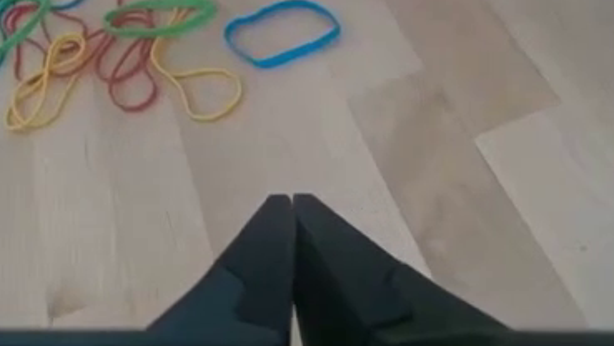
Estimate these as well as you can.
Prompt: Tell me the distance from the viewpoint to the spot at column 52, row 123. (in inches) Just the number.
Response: 12.8

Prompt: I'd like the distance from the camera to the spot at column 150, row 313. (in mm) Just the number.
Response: 265

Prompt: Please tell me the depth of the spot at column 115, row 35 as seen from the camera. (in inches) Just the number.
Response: 13.6

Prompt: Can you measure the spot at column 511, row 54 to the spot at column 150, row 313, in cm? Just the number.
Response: 22.8

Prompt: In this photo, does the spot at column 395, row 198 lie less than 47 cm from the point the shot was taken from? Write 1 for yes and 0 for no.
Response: 1

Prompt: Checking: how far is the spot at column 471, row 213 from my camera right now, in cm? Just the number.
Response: 26.2

